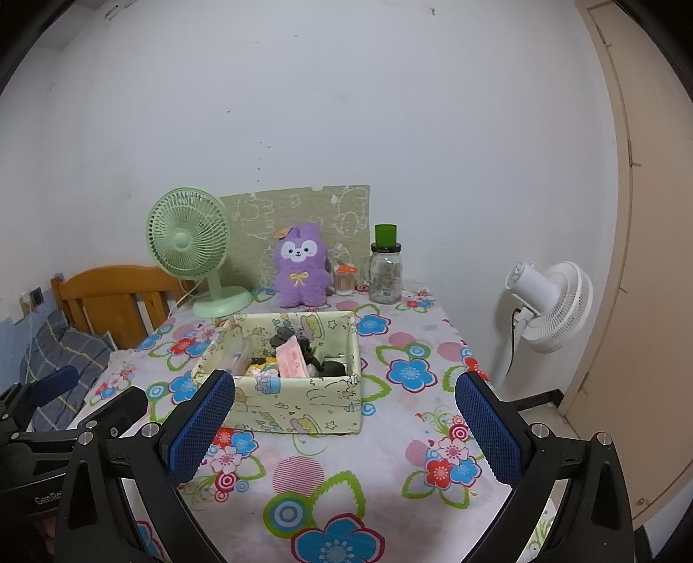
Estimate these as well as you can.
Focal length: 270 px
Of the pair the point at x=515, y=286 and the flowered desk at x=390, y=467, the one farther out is the point at x=515, y=286.
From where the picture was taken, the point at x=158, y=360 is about 44cm away.
